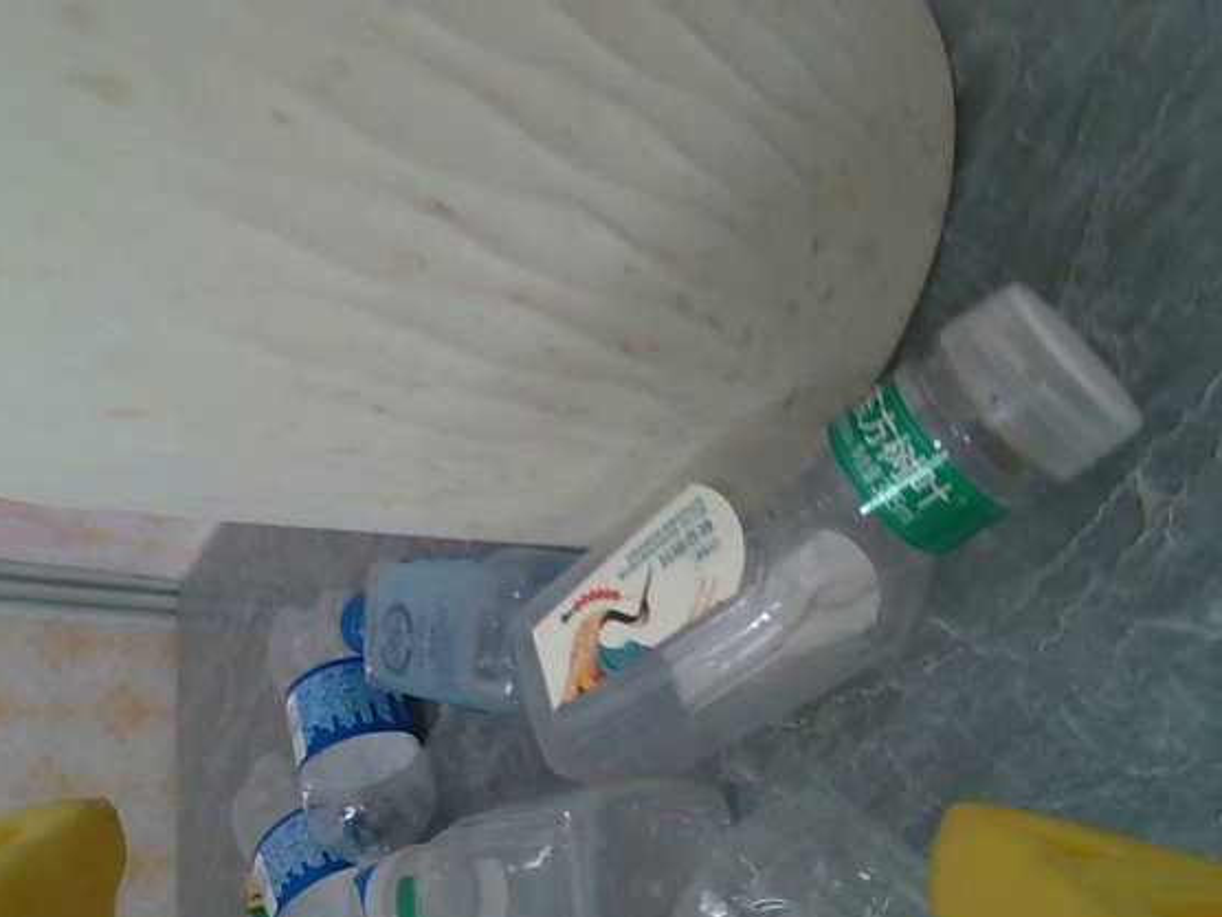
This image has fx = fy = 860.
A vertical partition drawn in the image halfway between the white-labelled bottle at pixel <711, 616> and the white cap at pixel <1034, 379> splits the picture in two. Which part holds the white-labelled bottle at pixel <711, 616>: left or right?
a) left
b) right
a
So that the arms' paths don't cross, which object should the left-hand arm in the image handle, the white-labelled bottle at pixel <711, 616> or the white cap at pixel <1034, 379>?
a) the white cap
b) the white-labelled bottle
b
